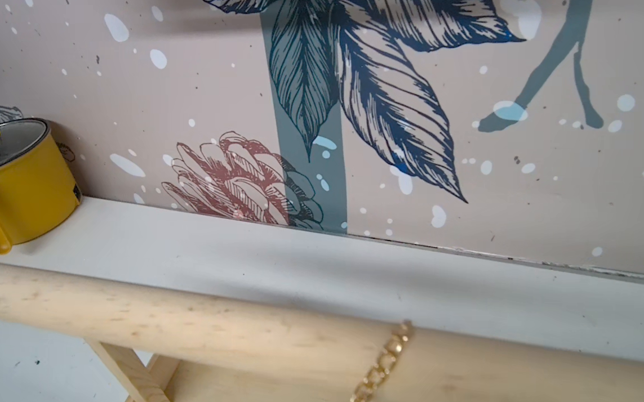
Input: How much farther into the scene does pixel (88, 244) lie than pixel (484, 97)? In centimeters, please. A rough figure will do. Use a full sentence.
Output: Along the optical axis, pixel (88, 244) is offset behind pixel (484, 97) by 13 cm.
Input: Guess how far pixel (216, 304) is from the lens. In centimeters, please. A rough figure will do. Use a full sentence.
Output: From where the picture was taken, pixel (216, 304) is about 10 cm away.
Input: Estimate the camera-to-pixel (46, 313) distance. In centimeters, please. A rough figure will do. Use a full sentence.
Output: In this image, the depth of pixel (46, 313) is roughly 11 cm.
